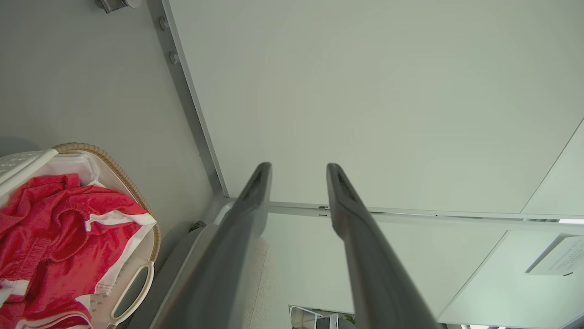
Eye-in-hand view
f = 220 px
[INFO] the spot at pixel (305, 13)/the spot at pixel (397, 151) farther from lens: the spot at pixel (397, 151)
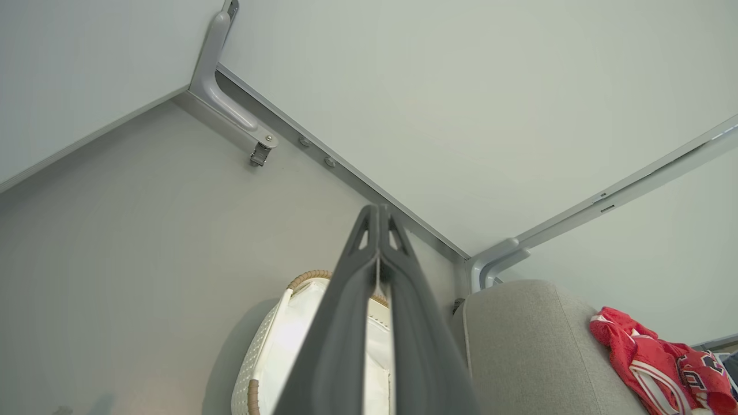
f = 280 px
[INFO] the spot at pixel (131, 151)/the spot at pixel (307, 167) farther from lens: the spot at pixel (307, 167)
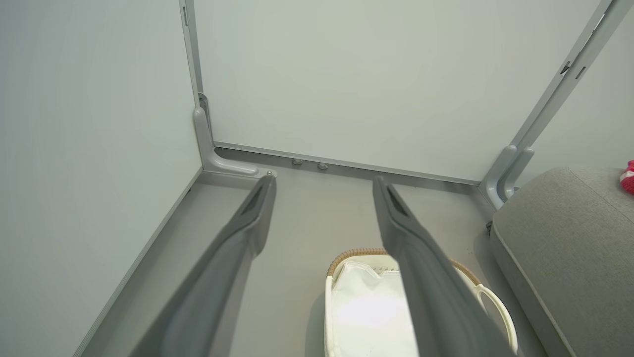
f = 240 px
[INFO] the spot at pixel (67, 68)/the spot at pixel (565, 89) farther from lens: the spot at pixel (565, 89)
